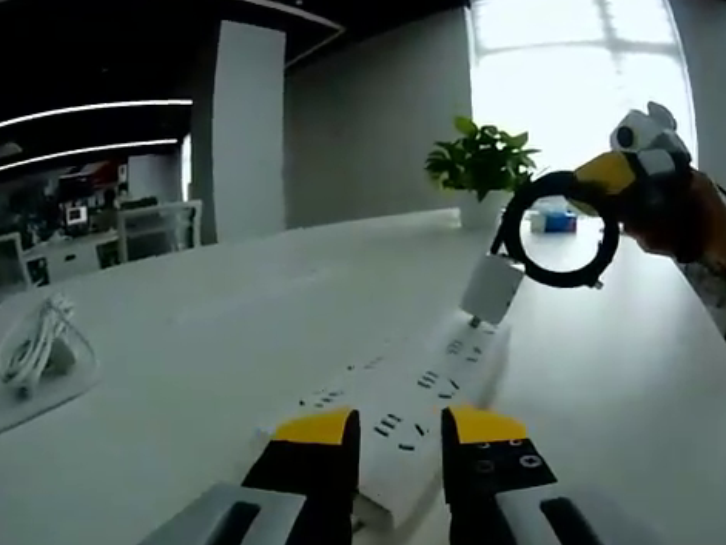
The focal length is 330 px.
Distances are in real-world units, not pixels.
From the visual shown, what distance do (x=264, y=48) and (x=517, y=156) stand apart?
9.248 feet

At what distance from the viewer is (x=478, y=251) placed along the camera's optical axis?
641mm

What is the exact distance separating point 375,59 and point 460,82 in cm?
97.3

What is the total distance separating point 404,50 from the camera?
2.431m

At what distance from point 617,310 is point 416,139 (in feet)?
8.430

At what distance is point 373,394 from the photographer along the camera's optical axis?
7.17 inches

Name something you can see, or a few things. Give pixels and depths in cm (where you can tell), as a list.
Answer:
- coiled black cable (560,230)
- power strip (409,404): 17.2 cm
- white charger (490,285): 22.7 cm
- white tabletop (193,334): 31.7 cm

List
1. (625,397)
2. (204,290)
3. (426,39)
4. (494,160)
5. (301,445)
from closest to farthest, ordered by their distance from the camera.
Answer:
(301,445), (625,397), (204,290), (494,160), (426,39)

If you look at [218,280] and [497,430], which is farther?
[218,280]

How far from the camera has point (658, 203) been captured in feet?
0.510

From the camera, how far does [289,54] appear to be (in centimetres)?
309.6

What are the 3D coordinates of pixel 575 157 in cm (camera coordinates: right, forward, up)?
(144.2, 178.5, 78.1)

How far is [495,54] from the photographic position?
1.961 m

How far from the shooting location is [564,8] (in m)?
1.448

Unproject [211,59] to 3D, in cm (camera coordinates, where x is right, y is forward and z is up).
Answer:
(-143.7, 228.0, 190.9)

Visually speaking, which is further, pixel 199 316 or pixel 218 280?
pixel 218 280

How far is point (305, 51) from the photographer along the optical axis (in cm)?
295.3

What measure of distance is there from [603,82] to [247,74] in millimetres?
2944
